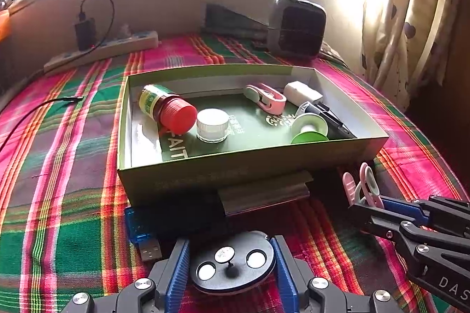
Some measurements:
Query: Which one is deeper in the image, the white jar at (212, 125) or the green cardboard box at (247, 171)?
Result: The white jar
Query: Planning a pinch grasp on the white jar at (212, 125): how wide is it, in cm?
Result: 2.7 cm
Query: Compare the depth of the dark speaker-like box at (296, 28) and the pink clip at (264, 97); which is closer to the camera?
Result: The pink clip
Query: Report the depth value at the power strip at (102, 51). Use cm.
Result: 31.6 cm
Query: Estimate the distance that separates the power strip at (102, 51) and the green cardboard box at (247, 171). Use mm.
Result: 405 mm
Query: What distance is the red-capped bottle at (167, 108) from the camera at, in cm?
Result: 16.6 cm
